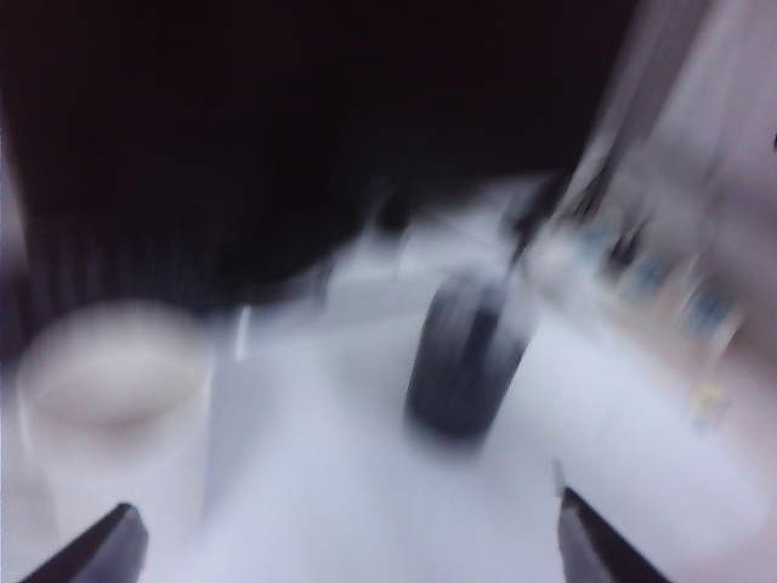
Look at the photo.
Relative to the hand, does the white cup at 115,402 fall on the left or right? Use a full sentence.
With respect to the fingers, the white cup at 115,402 is located on the left.
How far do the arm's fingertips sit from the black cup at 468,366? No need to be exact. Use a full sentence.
The Euclidean distance from the gripper fingertips to the black cup at 468,366 is 27 cm.
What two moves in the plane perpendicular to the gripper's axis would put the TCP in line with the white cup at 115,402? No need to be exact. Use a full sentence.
The alignment correction needed for the white cup at 115,402 in the end effector's frame is 15 cm left and 13 cm down.
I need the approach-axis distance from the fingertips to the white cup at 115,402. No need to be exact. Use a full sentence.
To be level with the white cup at 115,402, the gripper must still advance 18 cm.
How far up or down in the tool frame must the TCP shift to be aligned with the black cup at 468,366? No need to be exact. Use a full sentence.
In the gripper frame, the vertical correction needed to align with the black cup at 468,366 is 14 cm down.
